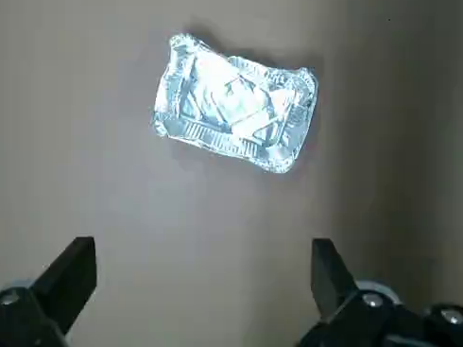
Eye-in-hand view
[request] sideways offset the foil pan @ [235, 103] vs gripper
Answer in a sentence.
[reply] The TCP must translate sideways to align with the foil pan, by 17 millimetres right.
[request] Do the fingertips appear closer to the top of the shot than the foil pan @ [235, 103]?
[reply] No.
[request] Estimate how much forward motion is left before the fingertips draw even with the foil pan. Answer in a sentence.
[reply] The foil pan lies ahead of the gripper tips, along the gripper axis, by 415 millimetres.
